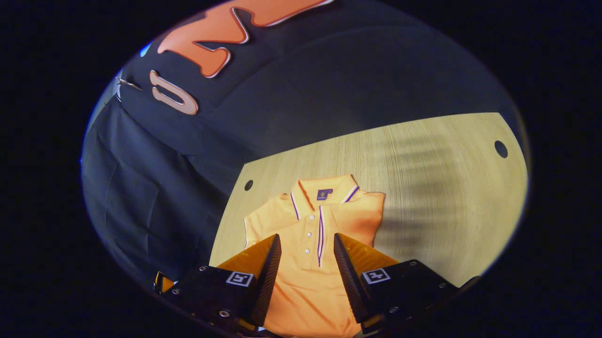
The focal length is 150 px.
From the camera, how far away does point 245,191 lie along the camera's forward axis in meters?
0.563

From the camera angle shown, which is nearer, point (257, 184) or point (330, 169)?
point (330, 169)

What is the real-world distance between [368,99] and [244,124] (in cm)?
38.6

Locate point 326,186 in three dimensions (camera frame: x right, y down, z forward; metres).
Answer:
(0.056, 0.034, 0.348)

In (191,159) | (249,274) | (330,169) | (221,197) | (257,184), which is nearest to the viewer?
(249,274)

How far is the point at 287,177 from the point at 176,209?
83.0 cm

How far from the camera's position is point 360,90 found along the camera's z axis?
0.262 metres

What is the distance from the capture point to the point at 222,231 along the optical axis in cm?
50.7

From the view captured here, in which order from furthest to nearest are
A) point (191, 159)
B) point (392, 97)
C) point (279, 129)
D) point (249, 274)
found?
point (191, 159)
point (279, 129)
point (392, 97)
point (249, 274)

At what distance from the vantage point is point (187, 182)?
678 mm

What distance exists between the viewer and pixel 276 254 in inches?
4.43

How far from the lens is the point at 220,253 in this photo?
0.436 metres

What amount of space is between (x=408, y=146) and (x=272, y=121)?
379mm

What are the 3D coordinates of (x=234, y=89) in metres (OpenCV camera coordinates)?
(-0.178, -0.251, 0.311)

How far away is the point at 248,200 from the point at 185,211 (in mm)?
637

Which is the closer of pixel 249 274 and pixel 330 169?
pixel 249 274

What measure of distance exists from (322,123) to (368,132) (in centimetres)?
13.0

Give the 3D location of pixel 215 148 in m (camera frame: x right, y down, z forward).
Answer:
(-0.430, -0.142, 0.649)

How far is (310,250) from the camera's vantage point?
27.2cm

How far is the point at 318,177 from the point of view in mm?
387

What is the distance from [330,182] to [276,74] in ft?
1.010

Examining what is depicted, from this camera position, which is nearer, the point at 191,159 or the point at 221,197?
the point at 191,159

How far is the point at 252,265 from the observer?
8.2 cm
